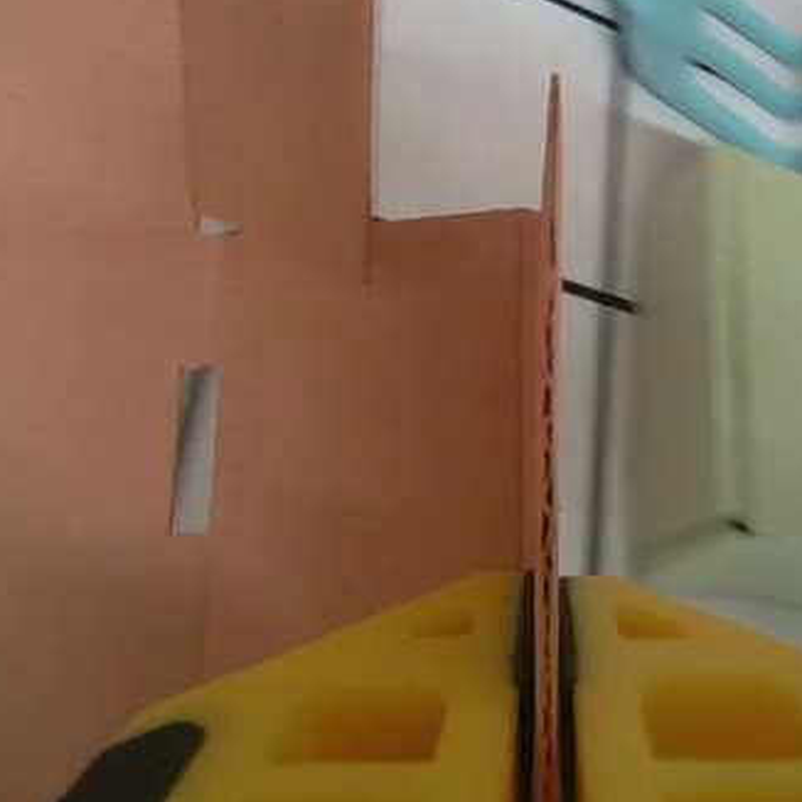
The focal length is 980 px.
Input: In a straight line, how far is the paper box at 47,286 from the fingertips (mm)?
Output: 153 mm
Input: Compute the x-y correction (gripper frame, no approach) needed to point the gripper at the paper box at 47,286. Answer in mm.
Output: left 104 mm, then down 22 mm
